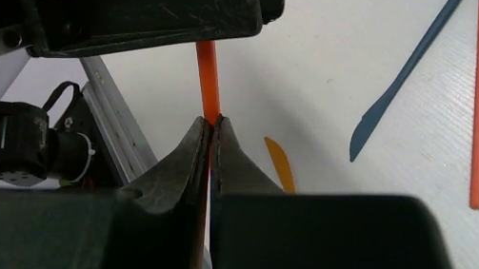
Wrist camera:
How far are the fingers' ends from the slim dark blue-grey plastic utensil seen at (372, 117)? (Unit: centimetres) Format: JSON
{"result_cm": 20.9}
